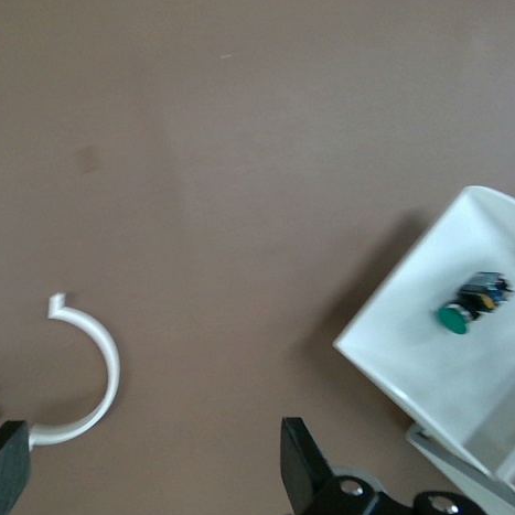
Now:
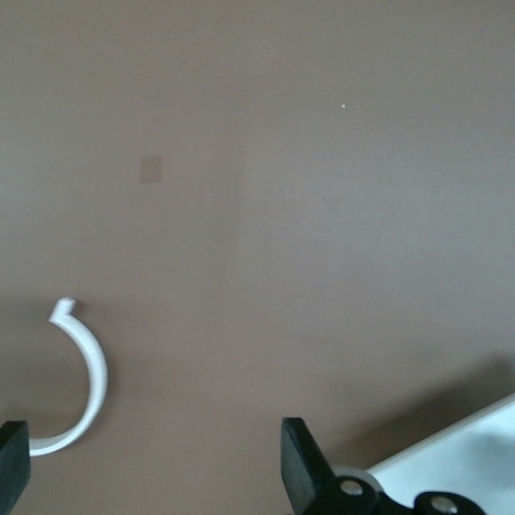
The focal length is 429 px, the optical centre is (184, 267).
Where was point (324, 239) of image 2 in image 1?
[248, 169]
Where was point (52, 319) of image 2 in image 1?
[50, 315]
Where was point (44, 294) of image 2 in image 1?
[35, 298]
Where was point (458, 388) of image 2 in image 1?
[386, 248]
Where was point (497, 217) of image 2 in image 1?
[370, 107]
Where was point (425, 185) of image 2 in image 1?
[309, 100]
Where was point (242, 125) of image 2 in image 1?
[149, 98]
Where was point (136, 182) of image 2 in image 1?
[79, 175]
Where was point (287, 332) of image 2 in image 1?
[246, 253]
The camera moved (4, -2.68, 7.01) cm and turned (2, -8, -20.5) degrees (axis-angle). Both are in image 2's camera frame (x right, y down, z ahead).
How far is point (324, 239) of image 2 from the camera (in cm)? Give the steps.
Match in image 1: (248, 169)
Lens distortion: small
With the camera's turn undone = (248, 169) rotated by (-2, 8, 20.5) degrees = (338, 221)
Shift in y = 221 − 239 = -18 px
Pixels from centre = 221 − 267 = -46 px
Depth = (focal length × move down − pixels from centre × move ahead) / shift = (429 × (-2.68) − (-46) × 7.01) / (-18) = (-1149.72 − (-322.46)) / (-18) = -827.26 / (-18) = 46.0 cm
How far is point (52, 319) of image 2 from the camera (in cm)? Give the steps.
Match in image 1: (50, 315)
Lens distortion: small
With the camera's turn undone = (50, 315) rotated by (-2, 8, 20.5) degrees = (101, 290)
Shift in x = 101 − 52 = 49 px
Pixels from centre = 101 − 184 = -83 px
Depth = (focal length × move right − pixels from centre × move ahead) / shift = (429 × 4 − (-83) × 7.01) / 49 = (1716 − (-581.83)) / 49 = 2297.83 / 49 = 46.9 cm
